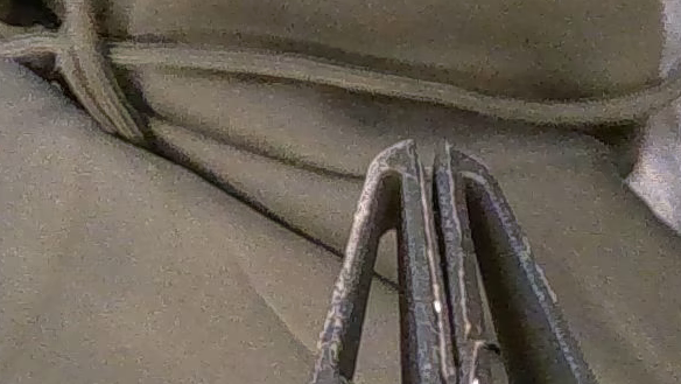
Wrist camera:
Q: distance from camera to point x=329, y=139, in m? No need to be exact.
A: About 0.16 m.
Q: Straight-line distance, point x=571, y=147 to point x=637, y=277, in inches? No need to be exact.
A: 1 in
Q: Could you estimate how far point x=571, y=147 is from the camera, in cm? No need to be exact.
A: I'd estimate 16 cm.
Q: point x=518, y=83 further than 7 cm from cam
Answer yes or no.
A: yes
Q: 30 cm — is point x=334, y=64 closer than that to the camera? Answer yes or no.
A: yes
